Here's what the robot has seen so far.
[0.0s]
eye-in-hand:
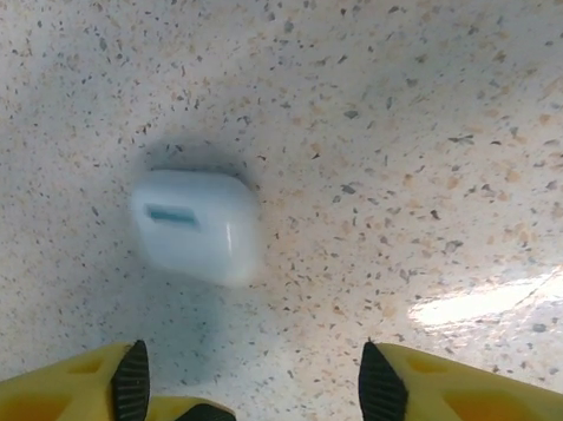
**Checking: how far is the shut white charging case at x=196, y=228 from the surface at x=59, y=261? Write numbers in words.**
four inches

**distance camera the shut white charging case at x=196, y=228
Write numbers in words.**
eight inches

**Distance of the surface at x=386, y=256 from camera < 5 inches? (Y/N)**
N

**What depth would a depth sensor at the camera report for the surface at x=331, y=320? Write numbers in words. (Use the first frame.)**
seven inches

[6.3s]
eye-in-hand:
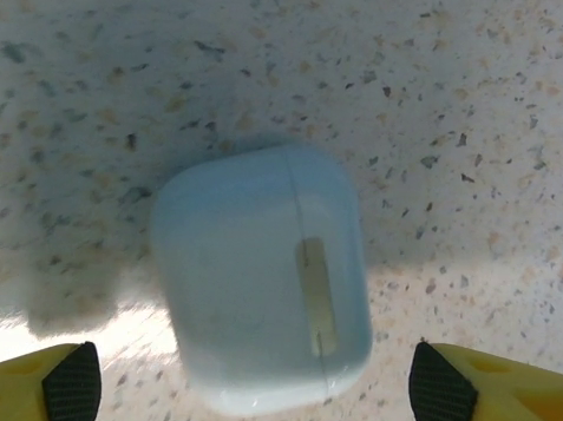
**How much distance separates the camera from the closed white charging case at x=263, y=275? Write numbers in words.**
four inches

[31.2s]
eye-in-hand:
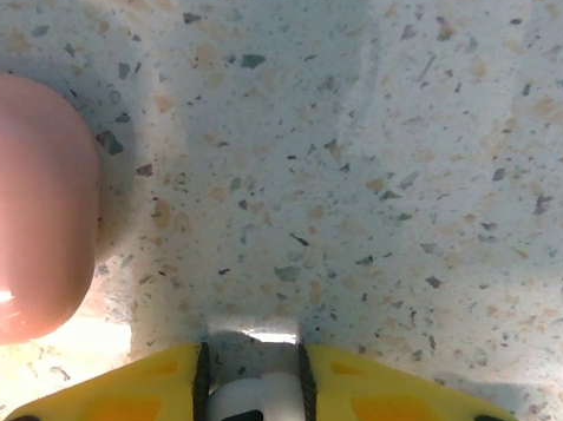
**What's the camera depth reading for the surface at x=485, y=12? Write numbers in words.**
three inches

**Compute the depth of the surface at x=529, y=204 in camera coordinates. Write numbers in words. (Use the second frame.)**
five inches

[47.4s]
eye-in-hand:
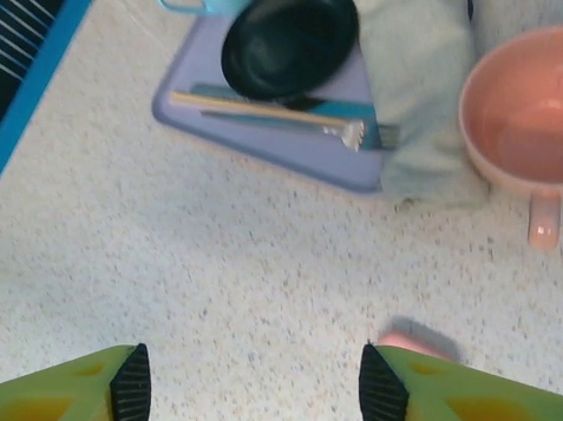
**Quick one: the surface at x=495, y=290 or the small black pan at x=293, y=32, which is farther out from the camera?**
the small black pan at x=293, y=32

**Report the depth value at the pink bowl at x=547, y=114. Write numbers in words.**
fourteen inches

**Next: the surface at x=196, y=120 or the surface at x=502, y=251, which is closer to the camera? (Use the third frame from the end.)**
the surface at x=196, y=120

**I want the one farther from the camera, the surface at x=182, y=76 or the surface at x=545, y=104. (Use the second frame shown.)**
the surface at x=545, y=104

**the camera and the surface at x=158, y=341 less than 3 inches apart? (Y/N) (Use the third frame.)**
N

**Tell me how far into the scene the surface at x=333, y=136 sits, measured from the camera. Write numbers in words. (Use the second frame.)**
four inches

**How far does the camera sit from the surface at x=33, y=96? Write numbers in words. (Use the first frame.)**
nine inches

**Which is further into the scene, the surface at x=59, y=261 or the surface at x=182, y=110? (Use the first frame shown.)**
the surface at x=59, y=261

